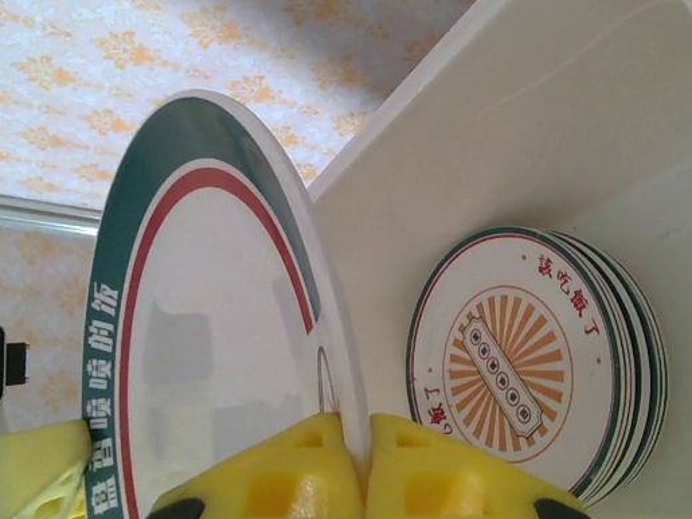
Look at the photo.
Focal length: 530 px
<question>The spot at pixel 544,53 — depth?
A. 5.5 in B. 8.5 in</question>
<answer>B.</answer>
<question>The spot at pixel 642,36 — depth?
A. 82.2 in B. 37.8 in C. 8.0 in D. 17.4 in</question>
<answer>C.</answer>
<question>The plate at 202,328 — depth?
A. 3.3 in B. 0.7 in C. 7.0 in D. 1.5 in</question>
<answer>C.</answer>
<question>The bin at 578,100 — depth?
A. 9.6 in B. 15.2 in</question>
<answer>A.</answer>
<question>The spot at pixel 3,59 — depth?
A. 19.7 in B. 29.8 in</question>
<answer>A.</answer>
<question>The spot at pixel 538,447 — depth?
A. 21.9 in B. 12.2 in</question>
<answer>B.</answer>
